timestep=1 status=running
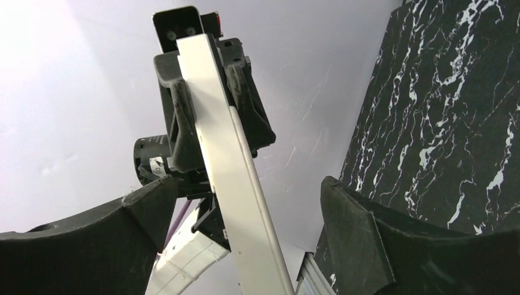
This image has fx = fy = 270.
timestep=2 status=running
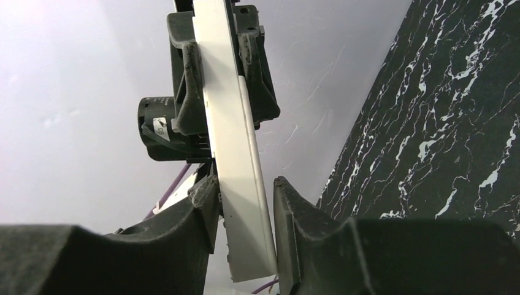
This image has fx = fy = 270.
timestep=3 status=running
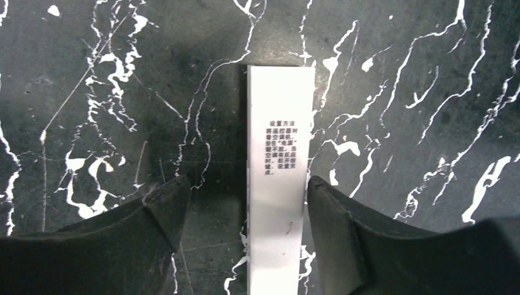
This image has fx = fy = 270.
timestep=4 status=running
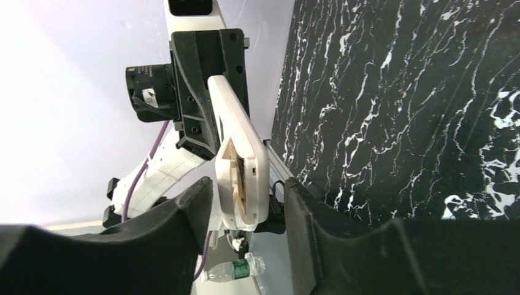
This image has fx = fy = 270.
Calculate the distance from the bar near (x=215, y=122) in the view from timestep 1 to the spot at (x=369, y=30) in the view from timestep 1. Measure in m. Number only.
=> 0.710
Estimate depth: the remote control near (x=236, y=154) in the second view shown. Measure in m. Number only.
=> 0.129
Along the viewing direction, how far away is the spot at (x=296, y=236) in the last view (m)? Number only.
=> 0.102
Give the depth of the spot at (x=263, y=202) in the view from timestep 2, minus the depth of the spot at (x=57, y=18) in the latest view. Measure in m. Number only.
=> -0.456
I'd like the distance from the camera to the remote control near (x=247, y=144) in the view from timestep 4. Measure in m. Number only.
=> 0.139
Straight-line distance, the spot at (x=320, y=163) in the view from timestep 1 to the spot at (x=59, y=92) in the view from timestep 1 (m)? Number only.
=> 0.660
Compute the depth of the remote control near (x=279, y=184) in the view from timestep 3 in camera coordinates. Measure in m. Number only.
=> 0.132
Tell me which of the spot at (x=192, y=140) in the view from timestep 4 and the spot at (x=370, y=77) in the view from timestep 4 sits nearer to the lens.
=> spot at (x=192, y=140) in the view from timestep 4
